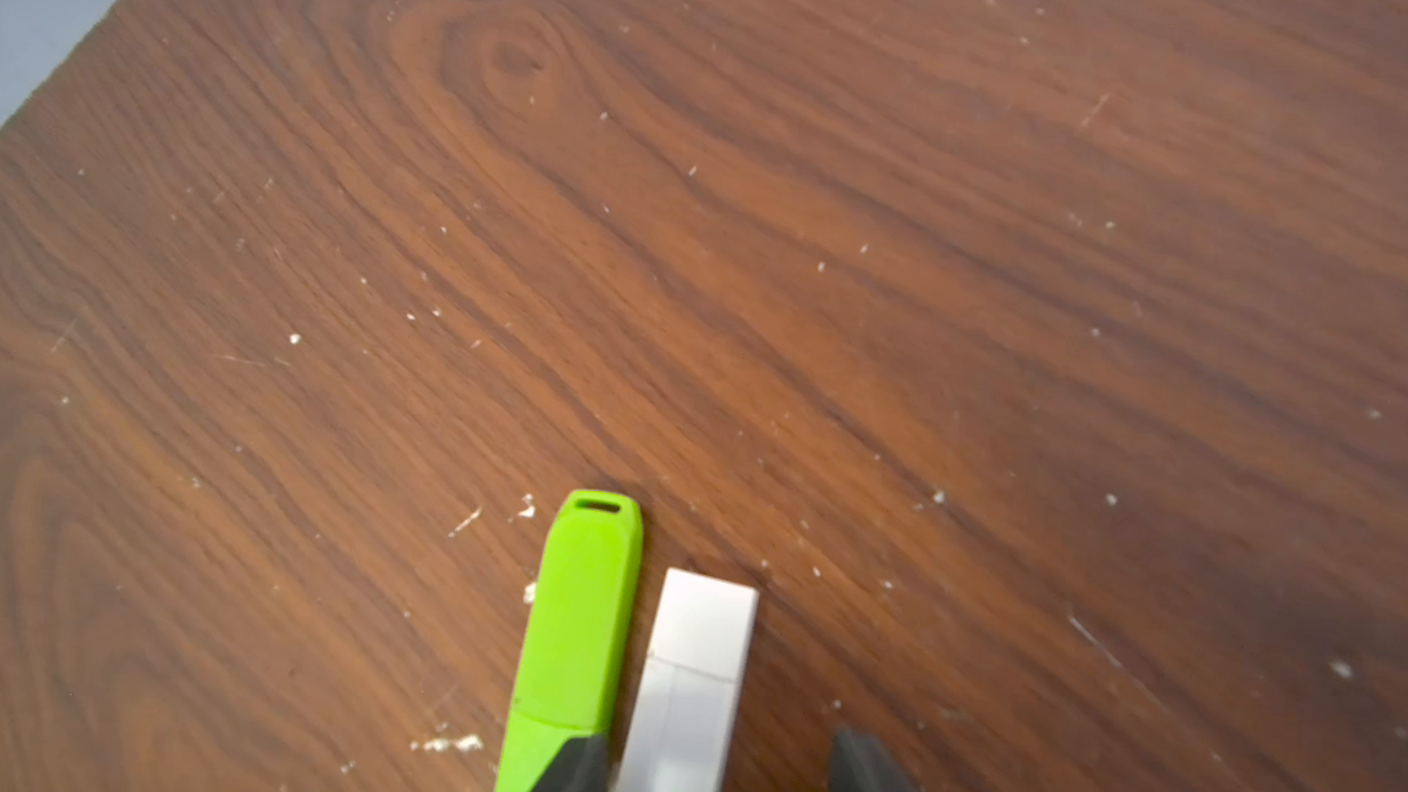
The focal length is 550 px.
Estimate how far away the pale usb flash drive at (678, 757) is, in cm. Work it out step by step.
True size ≈ 1.8 cm
Endpoints: (626, 747), (724, 766)
Apparent size = √((724 - 626)² + (766 - 747)²) = 100 px
Distance from the camera = focal length · true size / apparent size = 550 · 1.8 / 100 = 9.9 cm
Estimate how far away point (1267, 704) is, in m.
0.086
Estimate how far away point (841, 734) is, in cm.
9.0
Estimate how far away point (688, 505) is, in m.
0.114
